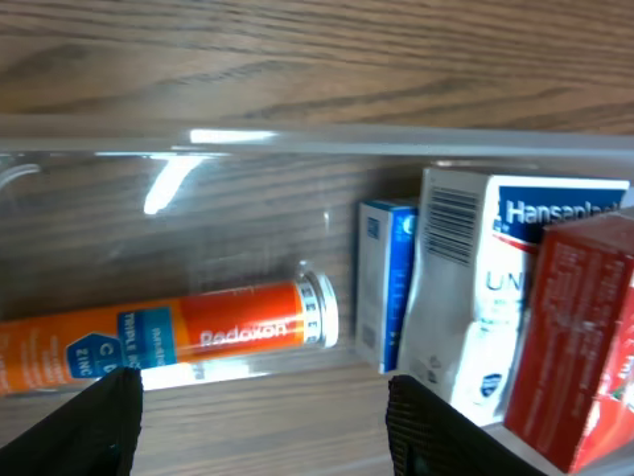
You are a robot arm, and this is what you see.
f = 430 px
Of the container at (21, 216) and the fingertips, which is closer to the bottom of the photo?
The fingertips
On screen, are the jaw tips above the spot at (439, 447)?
Yes
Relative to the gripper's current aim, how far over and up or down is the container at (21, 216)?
Left: 0.096 m, then up: 0.005 m
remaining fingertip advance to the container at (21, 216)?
0.087 m
